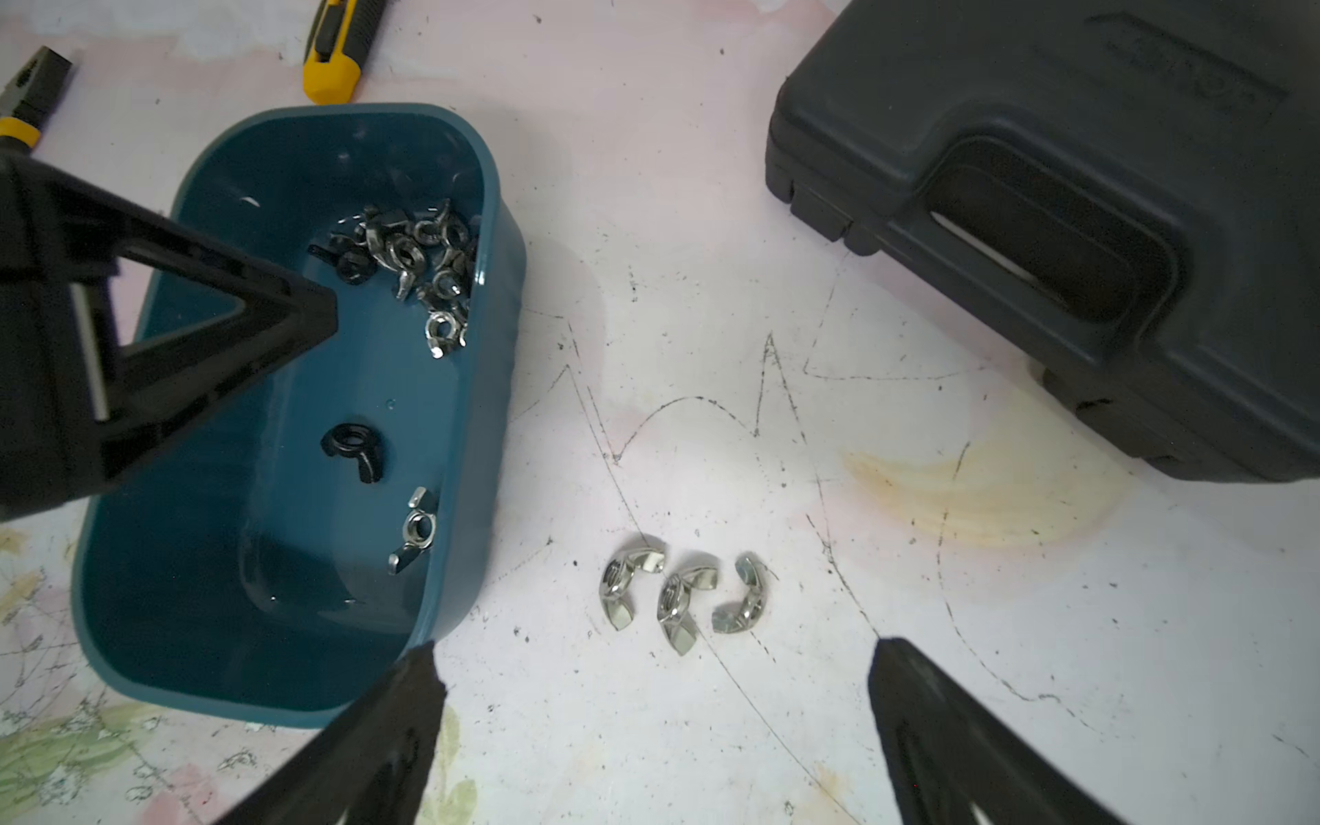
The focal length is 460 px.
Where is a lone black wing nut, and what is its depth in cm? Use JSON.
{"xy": [353, 442], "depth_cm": 25.0}
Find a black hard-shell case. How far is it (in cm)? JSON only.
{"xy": [1035, 214], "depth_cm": 19.3}
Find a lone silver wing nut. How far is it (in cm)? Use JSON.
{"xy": [418, 531], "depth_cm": 24.2}
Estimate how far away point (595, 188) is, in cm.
26.7
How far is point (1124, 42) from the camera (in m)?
0.174
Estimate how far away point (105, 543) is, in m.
0.198
